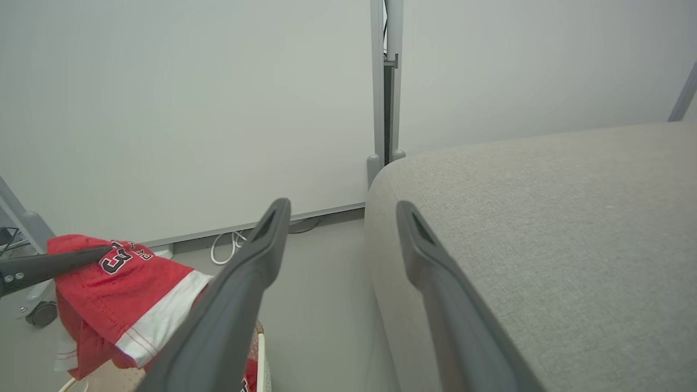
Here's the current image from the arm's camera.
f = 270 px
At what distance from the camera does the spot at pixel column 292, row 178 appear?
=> 75.6cm.
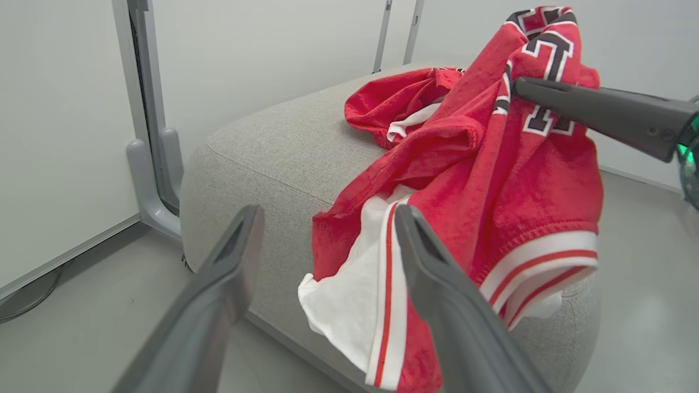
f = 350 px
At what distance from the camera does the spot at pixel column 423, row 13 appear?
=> 140.8cm.
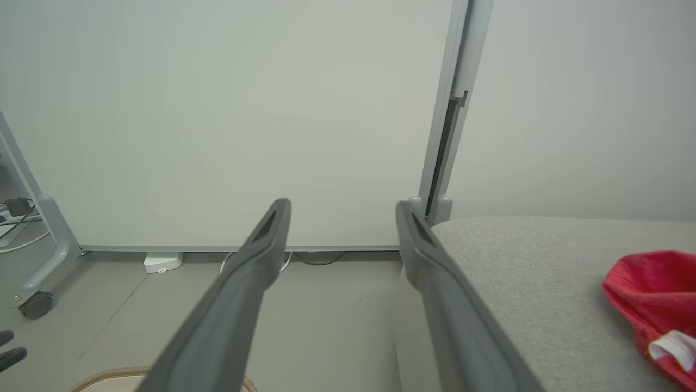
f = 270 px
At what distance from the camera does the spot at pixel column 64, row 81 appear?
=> 50.2cm.
